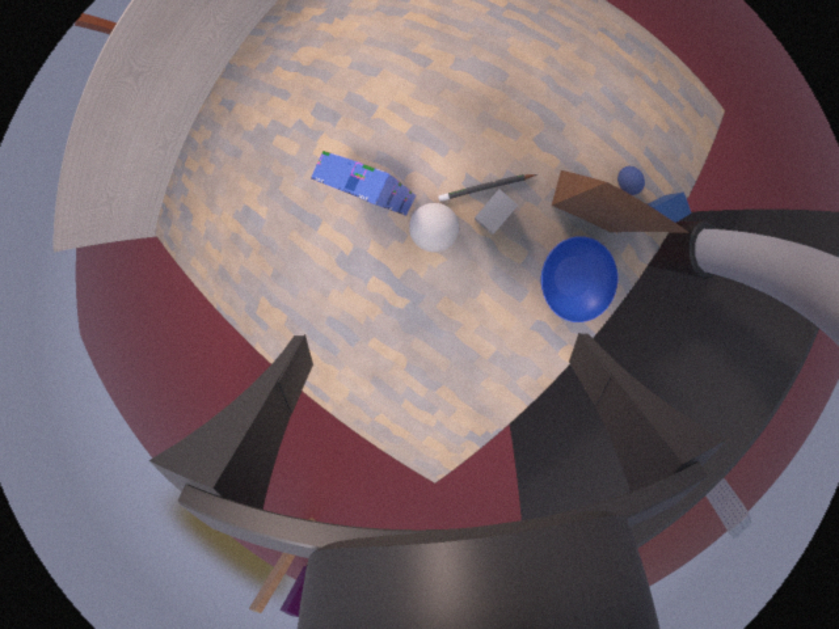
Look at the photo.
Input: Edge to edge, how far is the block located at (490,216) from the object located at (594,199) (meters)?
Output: approx. 0.05 metres
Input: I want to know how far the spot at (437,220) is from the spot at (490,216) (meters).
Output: approx. 0.06 metres
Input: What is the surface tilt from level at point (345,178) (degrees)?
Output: approx. 0°
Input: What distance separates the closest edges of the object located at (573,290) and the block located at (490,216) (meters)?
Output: approx. 0.07 metres
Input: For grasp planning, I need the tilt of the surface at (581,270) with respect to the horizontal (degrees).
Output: approx. 1°
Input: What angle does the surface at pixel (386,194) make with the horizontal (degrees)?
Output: approx. 89°
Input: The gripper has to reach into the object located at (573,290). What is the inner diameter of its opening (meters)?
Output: approx. 0.10 metres
